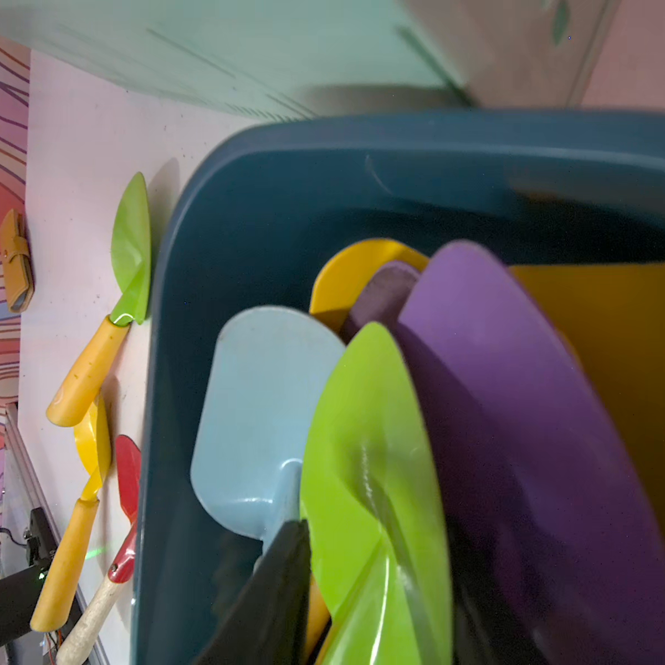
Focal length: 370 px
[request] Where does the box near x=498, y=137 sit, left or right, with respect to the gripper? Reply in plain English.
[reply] Horizontally, the box near x=498, y=137 is offset from the gripper to the right.
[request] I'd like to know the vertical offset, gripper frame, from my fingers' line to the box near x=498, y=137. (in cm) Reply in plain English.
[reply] Measured in the wrist cam image, the box near x=498, y=137's vertical distance from the end effector's aim line is 8.7 cm up.
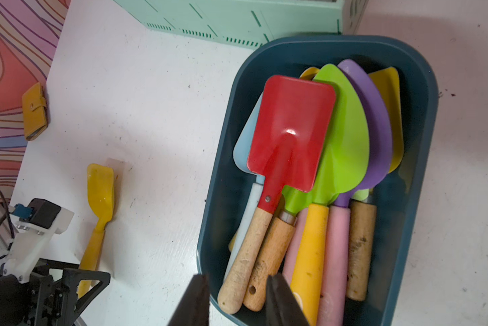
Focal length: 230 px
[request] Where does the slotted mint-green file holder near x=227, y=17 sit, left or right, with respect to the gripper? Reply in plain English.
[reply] Horizontally, the slotted mint-green file holder near x=227, y=17 is offset from the gripper to the left.
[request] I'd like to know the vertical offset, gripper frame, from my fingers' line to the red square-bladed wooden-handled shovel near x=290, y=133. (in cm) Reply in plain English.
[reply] Measured in the wrist cam image, the red square-bladed wooden-handled shovel near x=290, y=133's vertical distance from the end effector's aim line is 1.5 cm up.
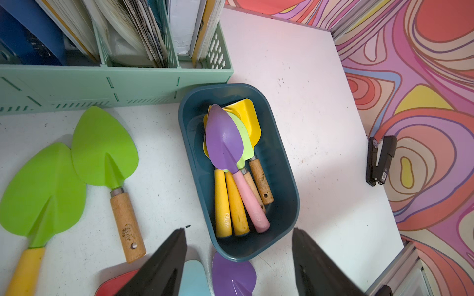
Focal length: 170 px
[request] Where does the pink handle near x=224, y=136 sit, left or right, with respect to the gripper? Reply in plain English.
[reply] Horizontally, the pink handle near x=224, y=136 is offset from the gripper to the left.
